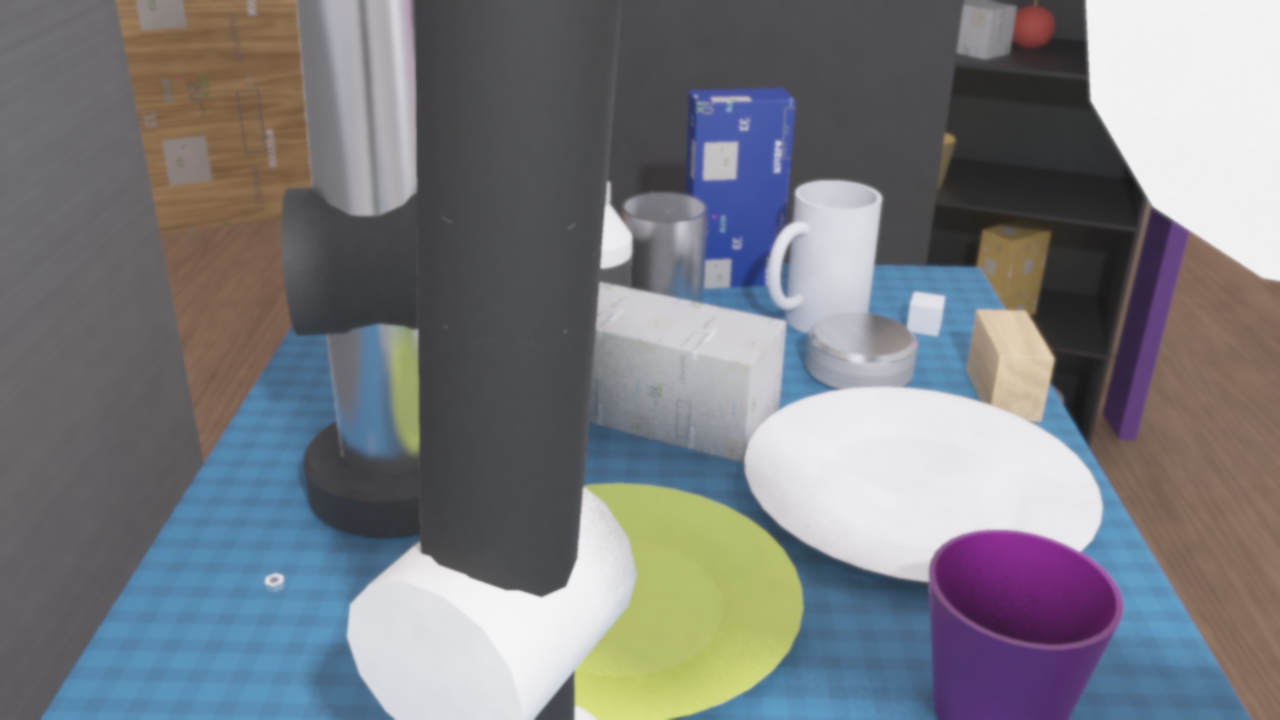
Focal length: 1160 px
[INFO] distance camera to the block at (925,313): 986 millimetres
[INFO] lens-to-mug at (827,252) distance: 952 millimetres
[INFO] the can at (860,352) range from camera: 887 millimetres
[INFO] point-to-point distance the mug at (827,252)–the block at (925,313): 107 millimetres
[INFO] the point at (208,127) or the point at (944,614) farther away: the point at (208,127)
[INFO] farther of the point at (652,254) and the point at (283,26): the point at (283,26)
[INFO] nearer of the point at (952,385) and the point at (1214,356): the point at (952,385)
